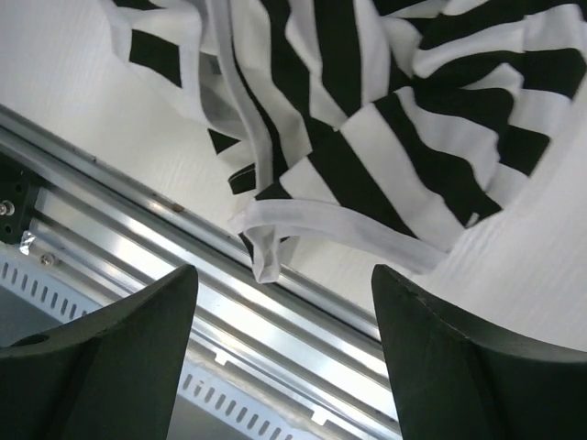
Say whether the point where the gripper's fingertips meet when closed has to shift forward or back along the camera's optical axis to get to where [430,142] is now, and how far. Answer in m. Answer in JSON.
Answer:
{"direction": "forward", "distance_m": 0.019}

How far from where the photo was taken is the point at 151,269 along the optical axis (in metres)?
0.30

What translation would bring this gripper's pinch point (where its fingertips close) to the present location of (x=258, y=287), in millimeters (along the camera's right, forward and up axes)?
(-24, 135, -31)

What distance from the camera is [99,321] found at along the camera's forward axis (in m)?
0.09

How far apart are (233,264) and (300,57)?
0.537 feet

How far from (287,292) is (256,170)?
0.11m

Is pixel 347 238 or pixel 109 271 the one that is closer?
pixel 347 238

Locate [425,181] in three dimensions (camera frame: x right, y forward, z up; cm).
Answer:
(5.9, 16.1, 1.8)

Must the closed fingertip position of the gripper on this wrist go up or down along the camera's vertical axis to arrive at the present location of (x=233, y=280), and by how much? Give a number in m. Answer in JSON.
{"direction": "down", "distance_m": 0.026}

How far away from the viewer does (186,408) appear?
323mm

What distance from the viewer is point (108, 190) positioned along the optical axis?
11.54 inches

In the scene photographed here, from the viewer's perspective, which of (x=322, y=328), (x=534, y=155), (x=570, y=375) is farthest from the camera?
(x=322, y=328)

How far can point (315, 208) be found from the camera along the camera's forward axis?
0.17 meters

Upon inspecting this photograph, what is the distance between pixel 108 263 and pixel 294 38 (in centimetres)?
23.9

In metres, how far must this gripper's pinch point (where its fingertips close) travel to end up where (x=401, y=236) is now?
0.06

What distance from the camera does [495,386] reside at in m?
0.06

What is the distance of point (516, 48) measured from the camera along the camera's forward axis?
0.544 feet

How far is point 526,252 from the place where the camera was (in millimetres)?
235

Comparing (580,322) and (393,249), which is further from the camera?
(580,322)

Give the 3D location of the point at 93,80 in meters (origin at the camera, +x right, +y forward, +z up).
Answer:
(-0.153, 0.272, 0.109)

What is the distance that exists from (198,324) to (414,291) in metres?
0.23

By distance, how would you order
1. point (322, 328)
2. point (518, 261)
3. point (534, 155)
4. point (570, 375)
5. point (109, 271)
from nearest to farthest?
point (570, 375), point (534, 155), point (518, 261), point (322, 328), point (109, 271)

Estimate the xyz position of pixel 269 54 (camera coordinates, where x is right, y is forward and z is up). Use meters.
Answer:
(-0.012, 0.183, 0.086)

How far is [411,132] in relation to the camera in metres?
0.17

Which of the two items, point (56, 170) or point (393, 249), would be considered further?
point (56, 170)

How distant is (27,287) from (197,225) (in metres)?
0.19

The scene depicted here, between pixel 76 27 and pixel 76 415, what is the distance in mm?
297
